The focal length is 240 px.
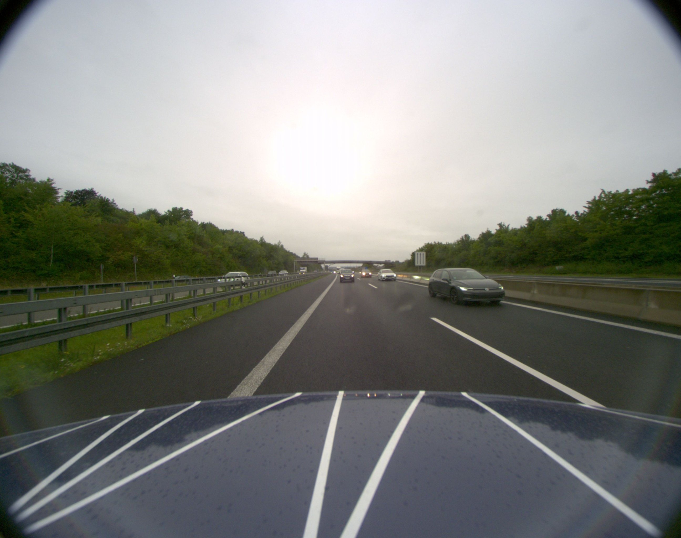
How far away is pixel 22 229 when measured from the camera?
102ft

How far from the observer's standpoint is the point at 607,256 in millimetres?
31274

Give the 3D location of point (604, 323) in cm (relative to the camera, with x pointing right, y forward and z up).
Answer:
(710, 646, -141)

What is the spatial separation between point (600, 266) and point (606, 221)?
697 cm

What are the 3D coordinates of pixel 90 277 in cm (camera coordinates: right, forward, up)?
(-3427, 3260, -80)

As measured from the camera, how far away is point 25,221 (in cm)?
3173

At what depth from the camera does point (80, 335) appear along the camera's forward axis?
450cm

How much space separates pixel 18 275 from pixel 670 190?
247 ft

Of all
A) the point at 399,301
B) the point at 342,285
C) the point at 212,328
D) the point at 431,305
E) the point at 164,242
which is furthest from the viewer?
the point at 164,242

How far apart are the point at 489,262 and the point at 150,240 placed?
6896 cm

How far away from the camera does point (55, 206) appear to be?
3315 centimetres

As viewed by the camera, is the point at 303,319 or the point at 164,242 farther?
the point at 164,242

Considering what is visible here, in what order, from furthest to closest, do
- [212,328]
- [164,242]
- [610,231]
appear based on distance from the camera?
[164,242] → [610,231] → [212,328]

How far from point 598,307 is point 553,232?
136ft

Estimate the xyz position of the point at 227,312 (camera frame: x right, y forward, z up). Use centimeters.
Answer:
(-448, 937, -159)

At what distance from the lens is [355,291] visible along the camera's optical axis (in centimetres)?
1794

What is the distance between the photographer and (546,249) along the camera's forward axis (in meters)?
40.4

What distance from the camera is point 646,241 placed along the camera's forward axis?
27807 mm

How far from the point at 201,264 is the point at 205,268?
4.43ft

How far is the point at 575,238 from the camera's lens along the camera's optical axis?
38.5m

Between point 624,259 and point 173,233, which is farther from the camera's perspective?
point 173,233

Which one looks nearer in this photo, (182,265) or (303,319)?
(303,319)

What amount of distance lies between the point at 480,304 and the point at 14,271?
1844 inches
